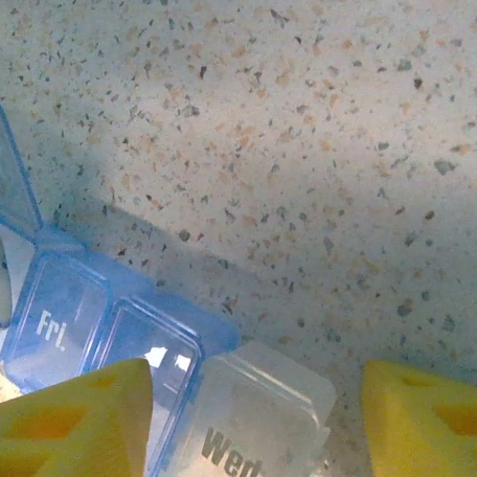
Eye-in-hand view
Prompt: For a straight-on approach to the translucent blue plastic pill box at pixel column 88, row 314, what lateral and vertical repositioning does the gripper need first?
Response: Left 1.8 inches, then up 0.1 inches.

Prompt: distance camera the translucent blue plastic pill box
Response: 4.3 inches.

